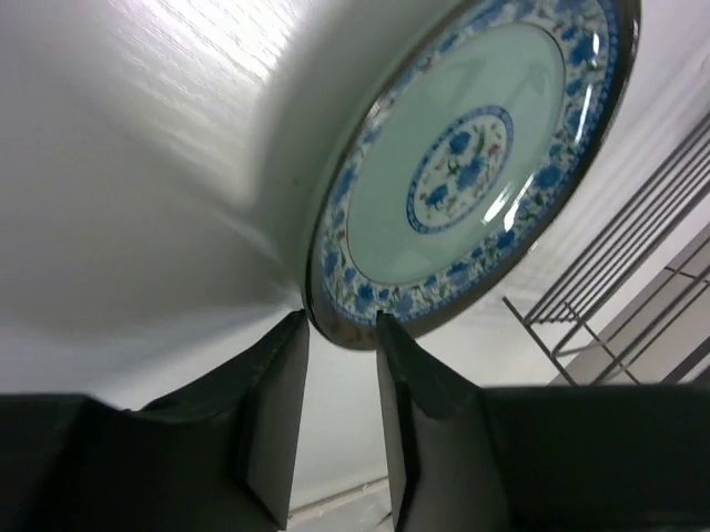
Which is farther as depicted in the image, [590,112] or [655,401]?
[590,112]

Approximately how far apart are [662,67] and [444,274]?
154 mm

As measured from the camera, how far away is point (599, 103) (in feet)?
0.552

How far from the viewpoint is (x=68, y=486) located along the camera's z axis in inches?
1.19

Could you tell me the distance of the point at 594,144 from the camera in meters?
0.182

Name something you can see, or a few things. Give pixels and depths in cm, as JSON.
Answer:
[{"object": "small teal patterned plate", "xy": [466, 178], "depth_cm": 16.7}]

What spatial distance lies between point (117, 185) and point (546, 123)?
0.155m

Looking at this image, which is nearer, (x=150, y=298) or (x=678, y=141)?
(x=150, y=298)

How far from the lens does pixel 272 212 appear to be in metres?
0.122

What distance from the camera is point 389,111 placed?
12.0 cm

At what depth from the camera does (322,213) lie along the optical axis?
4.87 inches

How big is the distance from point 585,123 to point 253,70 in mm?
142

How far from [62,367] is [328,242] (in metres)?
0.080

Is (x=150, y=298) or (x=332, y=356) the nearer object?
(x=150, y=298)

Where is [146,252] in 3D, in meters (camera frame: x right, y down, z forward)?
(-0.052, -0.004, 0.106)

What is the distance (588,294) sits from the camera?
450mm

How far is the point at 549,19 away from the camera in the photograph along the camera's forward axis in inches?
5.16

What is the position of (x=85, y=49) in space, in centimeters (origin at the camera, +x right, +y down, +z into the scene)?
(-4.7, -3.7, 7.4)
